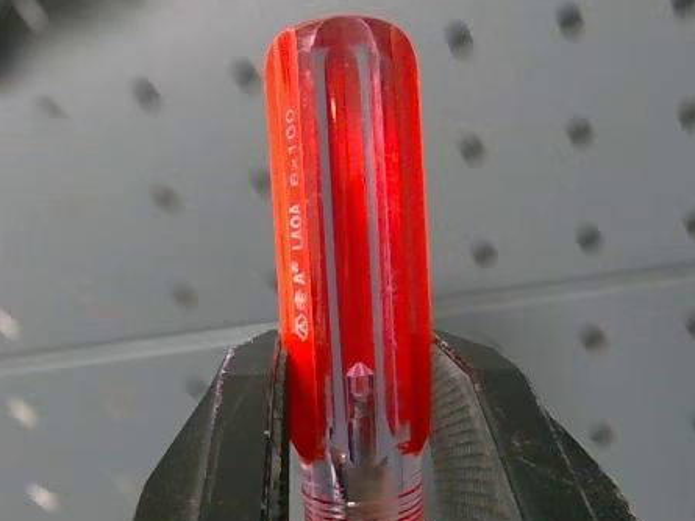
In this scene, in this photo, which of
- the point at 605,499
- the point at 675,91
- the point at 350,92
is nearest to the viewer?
the point at 605,499

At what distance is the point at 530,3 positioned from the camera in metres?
0.155

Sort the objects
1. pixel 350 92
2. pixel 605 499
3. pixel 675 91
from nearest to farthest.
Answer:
pixel 605 499 → pixel 350 92 → pixel 675 91

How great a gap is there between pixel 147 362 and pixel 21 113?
2.93 inches

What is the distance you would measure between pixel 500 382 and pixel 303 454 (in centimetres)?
3.2

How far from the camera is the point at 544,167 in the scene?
159mm

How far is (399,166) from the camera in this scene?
0.286 feet

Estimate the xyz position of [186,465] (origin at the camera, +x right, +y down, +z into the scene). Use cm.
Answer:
(-1.8, 2.3, 6.6)

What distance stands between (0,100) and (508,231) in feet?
0.448

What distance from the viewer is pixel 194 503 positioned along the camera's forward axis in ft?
0.202

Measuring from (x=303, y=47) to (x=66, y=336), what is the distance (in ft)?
0.385

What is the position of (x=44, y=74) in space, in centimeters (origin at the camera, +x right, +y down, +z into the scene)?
(-7.9, -4.9, 15.6)

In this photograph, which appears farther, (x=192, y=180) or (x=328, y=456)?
(x=192, y=180)

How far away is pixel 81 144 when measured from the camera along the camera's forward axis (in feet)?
0.518

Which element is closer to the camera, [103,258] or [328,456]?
[328,456]

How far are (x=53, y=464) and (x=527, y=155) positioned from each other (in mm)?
155

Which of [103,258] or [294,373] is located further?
[103,258]

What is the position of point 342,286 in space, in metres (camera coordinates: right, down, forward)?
(-0.001, 0.004, 0.087)

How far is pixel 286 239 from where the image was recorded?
90 mm

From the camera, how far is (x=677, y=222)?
16.2cm

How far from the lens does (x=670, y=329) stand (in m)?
0.165

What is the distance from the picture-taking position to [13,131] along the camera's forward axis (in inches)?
6.20

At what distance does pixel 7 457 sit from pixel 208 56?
0.417 feet
